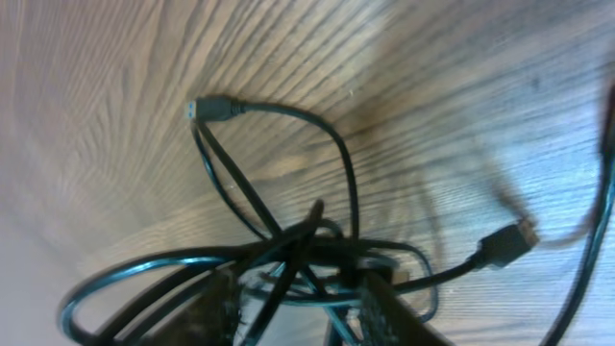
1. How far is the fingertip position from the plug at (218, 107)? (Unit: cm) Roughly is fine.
15 cm.
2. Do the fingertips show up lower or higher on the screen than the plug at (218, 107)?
Lower.
